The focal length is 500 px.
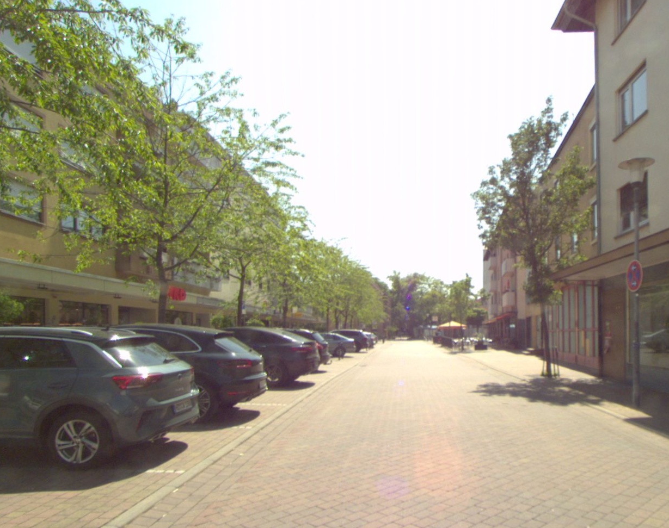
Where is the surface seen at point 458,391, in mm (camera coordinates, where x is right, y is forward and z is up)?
(3309, 12226, -3329)

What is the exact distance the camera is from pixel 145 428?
18.6ft

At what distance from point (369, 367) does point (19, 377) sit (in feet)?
58.6

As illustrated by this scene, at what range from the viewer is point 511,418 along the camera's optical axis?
847 centimetres

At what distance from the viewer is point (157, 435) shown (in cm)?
578

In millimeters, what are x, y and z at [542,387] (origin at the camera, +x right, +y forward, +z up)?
(5826, 12637, -3404)

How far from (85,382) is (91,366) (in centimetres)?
21

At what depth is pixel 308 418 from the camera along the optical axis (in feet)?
30.9

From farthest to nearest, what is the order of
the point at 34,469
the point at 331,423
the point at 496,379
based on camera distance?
the point at 496,379 → the point at 331,423 → the point at 34,469

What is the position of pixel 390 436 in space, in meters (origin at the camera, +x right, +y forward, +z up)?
(0.92, 7.39, -2.69)

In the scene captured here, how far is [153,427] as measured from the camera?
5797mm

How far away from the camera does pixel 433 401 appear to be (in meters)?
10.8

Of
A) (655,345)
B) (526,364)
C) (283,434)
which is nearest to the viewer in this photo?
(283,434)

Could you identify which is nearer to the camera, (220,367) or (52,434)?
(52,434)

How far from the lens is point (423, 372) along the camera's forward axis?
18.2 metres

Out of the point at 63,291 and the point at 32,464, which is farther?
the point at 63,291

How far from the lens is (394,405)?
34.4ft

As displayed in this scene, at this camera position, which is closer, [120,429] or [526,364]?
[120,429]

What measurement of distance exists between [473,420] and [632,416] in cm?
295

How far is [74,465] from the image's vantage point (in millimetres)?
5510

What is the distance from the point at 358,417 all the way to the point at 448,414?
5.66 feet

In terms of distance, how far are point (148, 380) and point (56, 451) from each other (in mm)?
1145

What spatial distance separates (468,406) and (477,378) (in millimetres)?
6031
